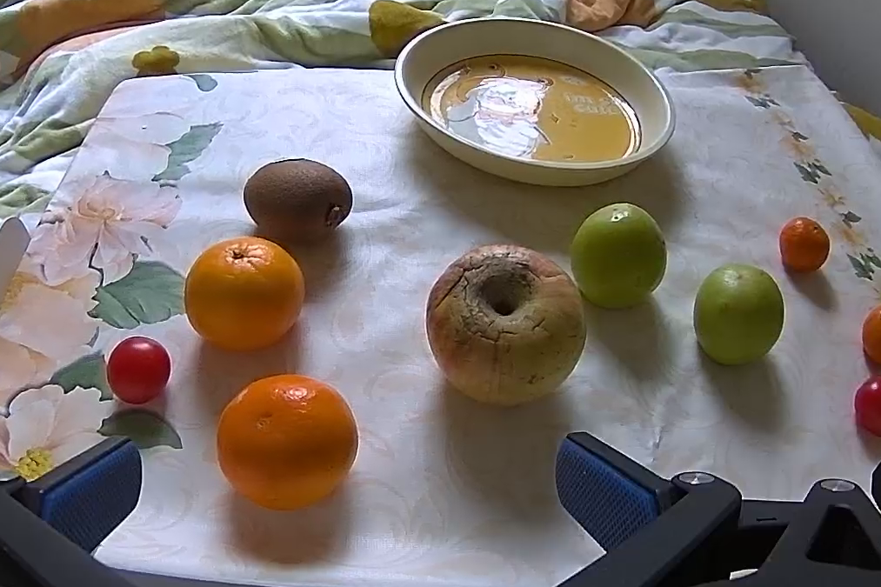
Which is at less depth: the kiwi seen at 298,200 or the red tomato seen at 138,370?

red tomato

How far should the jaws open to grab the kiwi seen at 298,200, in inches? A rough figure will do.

2

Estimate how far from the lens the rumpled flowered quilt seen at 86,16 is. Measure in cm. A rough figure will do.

88

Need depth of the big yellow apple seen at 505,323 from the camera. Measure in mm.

260

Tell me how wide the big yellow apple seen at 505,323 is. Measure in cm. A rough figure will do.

7

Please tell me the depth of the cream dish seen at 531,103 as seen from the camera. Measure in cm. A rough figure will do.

45

